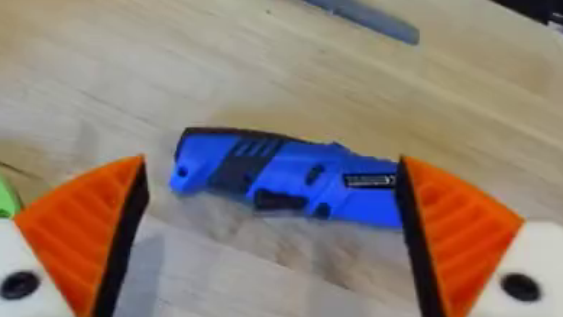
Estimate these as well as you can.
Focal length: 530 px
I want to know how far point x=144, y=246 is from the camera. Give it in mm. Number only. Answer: 328
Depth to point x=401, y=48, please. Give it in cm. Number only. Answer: 45.8
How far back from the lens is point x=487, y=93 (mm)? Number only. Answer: 469
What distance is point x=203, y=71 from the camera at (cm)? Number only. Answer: 38.8
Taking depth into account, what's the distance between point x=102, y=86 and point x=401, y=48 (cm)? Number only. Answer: 25.2
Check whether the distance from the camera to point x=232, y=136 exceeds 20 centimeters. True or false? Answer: true
